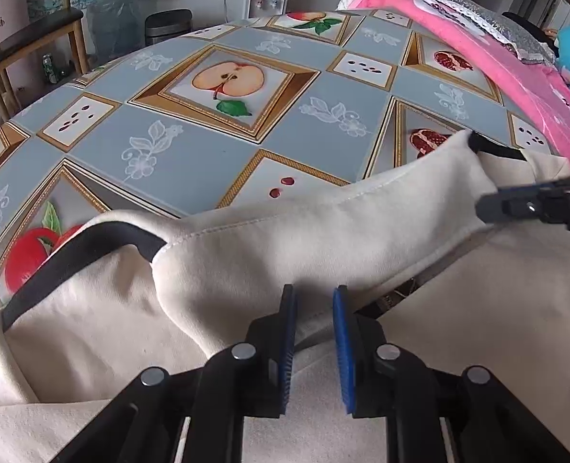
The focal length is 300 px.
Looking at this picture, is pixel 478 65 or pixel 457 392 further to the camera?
pixel 478 65

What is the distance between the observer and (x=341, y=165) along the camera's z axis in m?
0.189

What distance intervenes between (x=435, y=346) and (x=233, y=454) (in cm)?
9.9

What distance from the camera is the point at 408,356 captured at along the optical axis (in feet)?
0.236

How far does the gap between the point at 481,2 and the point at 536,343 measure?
3.035 m

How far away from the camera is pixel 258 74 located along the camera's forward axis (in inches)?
9.67

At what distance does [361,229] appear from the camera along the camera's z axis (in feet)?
0.424

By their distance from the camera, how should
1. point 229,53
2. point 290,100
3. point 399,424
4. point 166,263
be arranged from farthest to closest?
point 229,53
point 290,100
point 166,263
point 399,424

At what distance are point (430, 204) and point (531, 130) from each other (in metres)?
0.246

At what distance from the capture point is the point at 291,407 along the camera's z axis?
0.321ft

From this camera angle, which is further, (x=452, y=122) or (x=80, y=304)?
(x=452, y=122)

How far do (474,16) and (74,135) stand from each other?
0.818 meters

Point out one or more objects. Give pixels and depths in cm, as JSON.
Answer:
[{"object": "bench", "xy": [195, 143], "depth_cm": 18.8}, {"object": "big cream garment", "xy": [478, 287], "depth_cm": 13.0}]

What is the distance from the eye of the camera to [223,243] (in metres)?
0.116

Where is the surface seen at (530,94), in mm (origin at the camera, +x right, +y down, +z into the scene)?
(366, -209, 292)

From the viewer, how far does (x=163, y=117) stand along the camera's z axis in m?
0.201

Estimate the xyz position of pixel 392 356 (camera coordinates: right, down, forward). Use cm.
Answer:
(2.9, 3.5, 7.3)

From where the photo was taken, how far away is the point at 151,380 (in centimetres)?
6.6
